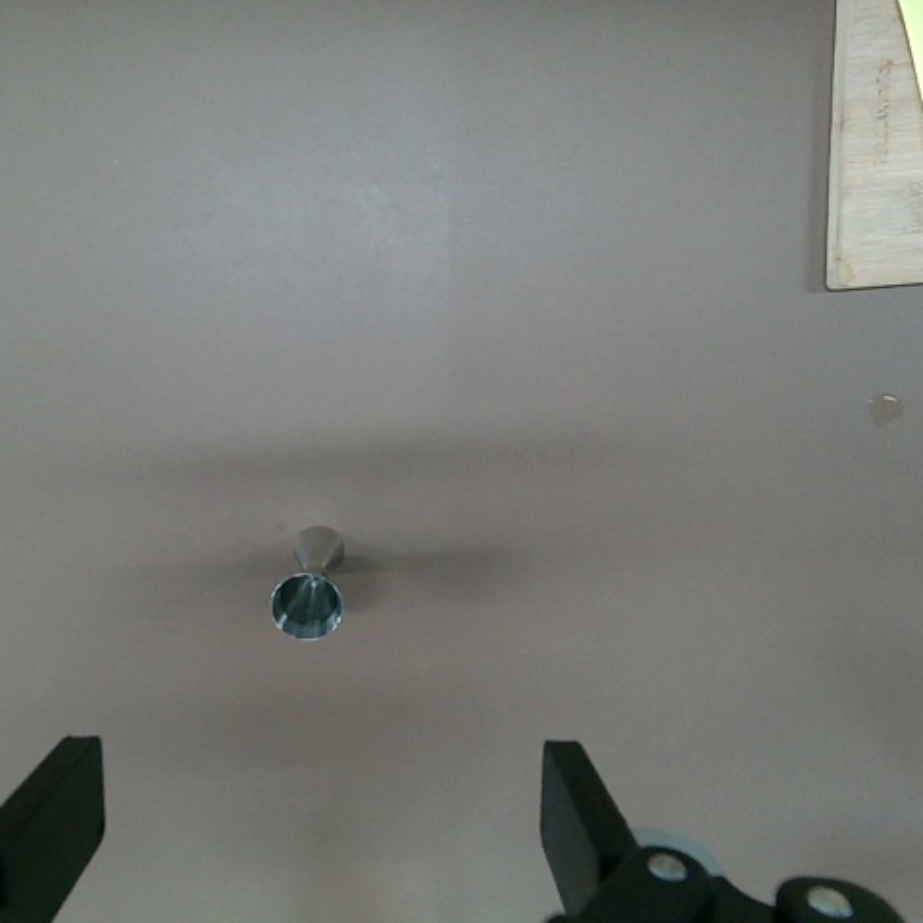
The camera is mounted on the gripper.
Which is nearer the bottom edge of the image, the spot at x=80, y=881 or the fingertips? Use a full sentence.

The spot at x=80, y=881 is nearer the bottom of the image than the fingertips.

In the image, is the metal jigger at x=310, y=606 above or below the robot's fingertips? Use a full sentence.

In the image, the metal jigger at x=310, y=606 is above the robot's fingertips.

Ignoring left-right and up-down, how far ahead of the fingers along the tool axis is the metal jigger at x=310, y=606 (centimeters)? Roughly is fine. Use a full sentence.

Projected onto the approach axis, the distance from the fingertips to the metal jigger at x=310, y=606 comes to 33 cm.

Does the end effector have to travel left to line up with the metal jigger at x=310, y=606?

yes

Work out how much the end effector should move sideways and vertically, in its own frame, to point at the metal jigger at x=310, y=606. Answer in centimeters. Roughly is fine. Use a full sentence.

To center the metal jigger at x=310, y=606 on the tool axis, the gripper moves 3 cm left and 6 cm down.

